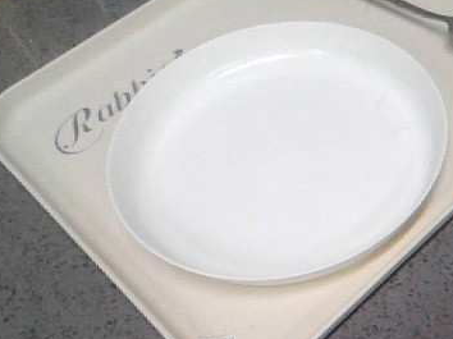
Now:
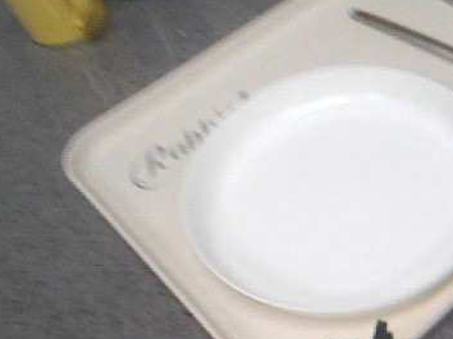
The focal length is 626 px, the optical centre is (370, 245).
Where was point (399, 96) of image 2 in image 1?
[340, 51]
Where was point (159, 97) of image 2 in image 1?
[85, 57]
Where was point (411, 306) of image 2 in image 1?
[351, 269]
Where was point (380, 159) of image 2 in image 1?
[320, 117]
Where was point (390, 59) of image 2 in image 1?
[332, 13]
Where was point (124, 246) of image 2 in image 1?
[47, 215]
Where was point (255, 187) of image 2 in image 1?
[187, 149]
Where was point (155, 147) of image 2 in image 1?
[80, 109]
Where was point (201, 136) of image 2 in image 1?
[130, 96]
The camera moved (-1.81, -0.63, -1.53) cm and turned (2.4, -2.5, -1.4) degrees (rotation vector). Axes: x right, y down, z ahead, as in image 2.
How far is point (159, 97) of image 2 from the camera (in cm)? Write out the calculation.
Match in image 1: (85, 57)
Lens distortion: small
Corrected for the turn = (85, 57) rotated by (-2.4, 2.5, 1.4) degrees = (125, 82)
Parallax in x = 125 - 159 = -34 px
Pixels from centre = 125 - 370 = -245 px
Depth = (focal length * move right - pixels from centre * move ahead) / parallax = (626 * (-1.81) - (-245) * (-1.53)) / (-34) = (-1133.06 - 374.85) / (-34) = -1507.91 / (-34) = 44.4 cm
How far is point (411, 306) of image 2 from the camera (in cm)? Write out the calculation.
Match in image 1: (351, 269)
Lens distortion: small
Corrected for the turn = (351, 269) rotated by (-2.4, 2.5, 1.4) degrees = (377, 295)
Parallax in x = 377 - 411 = -34 px
Pixels from centre = 377 - 370 = 7 px
Depth = (focal length * move right - pixels from centre * move ahead) / parallax = (626 * (-1.81) - 7 * (-1.53)) / (-34) = (-1133.06 - (-10.71)) / (-34) = -1122.35 / (-34) = 33.0 cm
